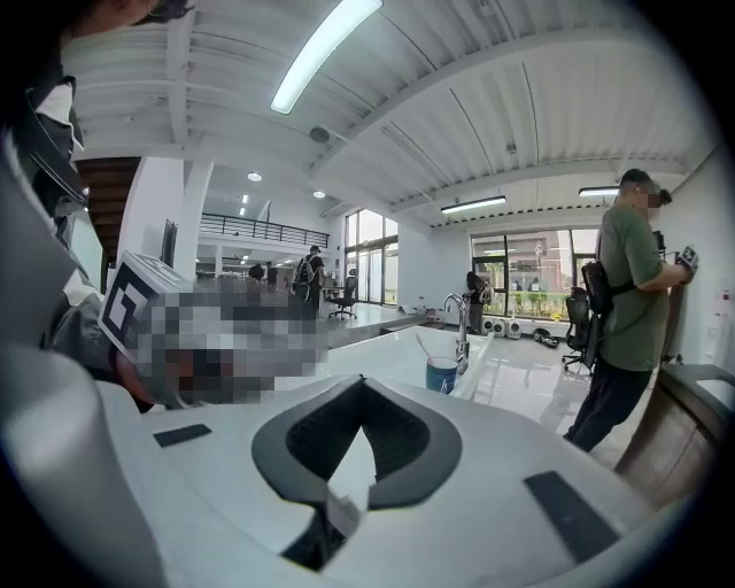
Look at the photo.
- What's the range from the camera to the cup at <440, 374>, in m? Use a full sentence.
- The cup at <440, 374> has a depth from the camera of 0.350 meters.
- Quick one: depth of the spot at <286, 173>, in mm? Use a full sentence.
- The spot at <286, 173> sits 1948 millimeters from the camera.
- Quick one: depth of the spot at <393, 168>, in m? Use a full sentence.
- The range from the camera to the spot at <393, 168> is 2.152 meters.
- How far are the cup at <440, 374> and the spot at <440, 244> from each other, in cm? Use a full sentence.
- The distance separating the cup at <440, 374> and the spot at <440, 244> is roughly 473.5 centimeters.
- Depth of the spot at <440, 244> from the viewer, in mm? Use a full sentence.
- The z-distance from the camera to the spot at <440, 244> is 4418 millimeters.
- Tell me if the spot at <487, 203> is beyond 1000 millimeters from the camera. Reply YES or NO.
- YES.
